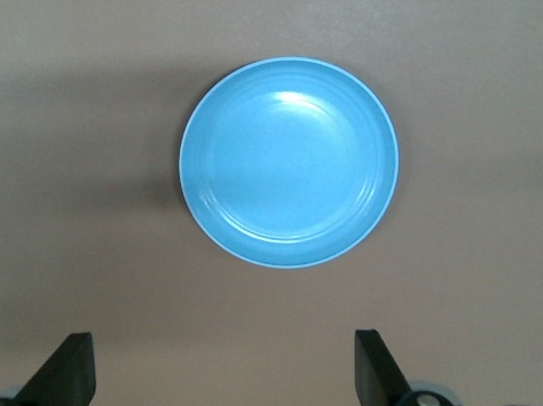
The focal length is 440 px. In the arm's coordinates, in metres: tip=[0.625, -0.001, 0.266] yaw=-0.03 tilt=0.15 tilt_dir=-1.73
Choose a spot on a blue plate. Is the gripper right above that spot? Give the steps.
Blue plate: pixel (290, 164)
Spot straight below the gripper: (245, 165)
Gap right in the image ≈ 0.042 m
Gap up in the image ≈ 0.001 m
Image right, in the arm's axes = (cos(yaw), sin(yaw)) = (cos(-0.03), sin(-0.03)) = (1.000, -0.030)
Image up, in the arm's axes = (-sin(yaw), cos(yaw)) = (0.030, 1.000)
Move = gap right × image right + gap up × image up = 0.042 × (1.000, -0.030) + 0.001 × (0.030, 1.000) = (0.042, 0.000) m
New position = tip + move = (0.625, -0.001) + (0.042, 0.000) = (0.667, -0.001) m
Length of the move = √(0.042² + 0.000²) = 0.042 m
Lined up (within 0.02 m)? 0.042 ≥ 0.02, so no
